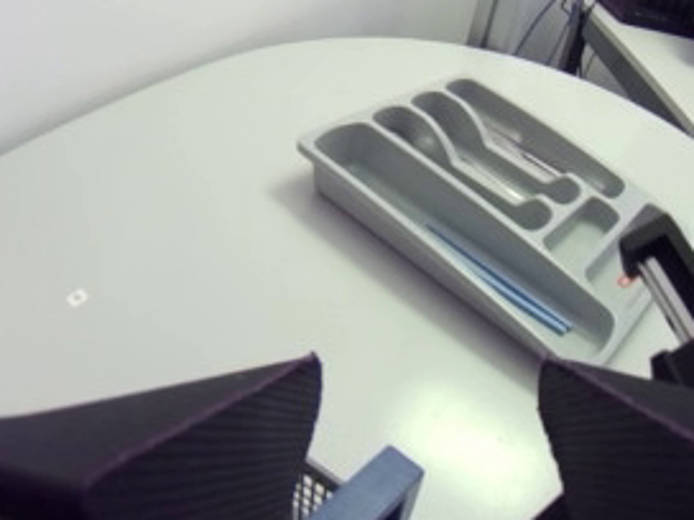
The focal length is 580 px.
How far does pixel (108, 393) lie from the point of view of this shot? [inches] 16.4 inches.
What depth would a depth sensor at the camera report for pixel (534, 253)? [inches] 20.2 inches.
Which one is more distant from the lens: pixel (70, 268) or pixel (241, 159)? Pixel (241, 159).
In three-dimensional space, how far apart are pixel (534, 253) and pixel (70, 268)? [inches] 17.0 inches.
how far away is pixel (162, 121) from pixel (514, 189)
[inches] 16.9 inches.
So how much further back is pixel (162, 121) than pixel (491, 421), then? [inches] 9.3 inches.
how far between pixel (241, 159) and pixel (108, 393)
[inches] 12.2 inches.
